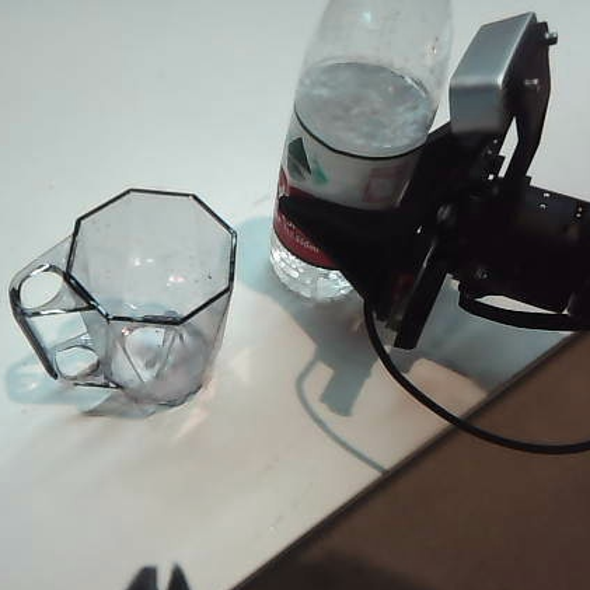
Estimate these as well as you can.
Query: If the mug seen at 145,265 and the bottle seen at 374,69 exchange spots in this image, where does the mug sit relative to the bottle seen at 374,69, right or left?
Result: right
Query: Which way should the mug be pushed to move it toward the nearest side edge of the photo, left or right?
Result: left
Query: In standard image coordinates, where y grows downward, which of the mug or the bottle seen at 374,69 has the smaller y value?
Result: the bottle
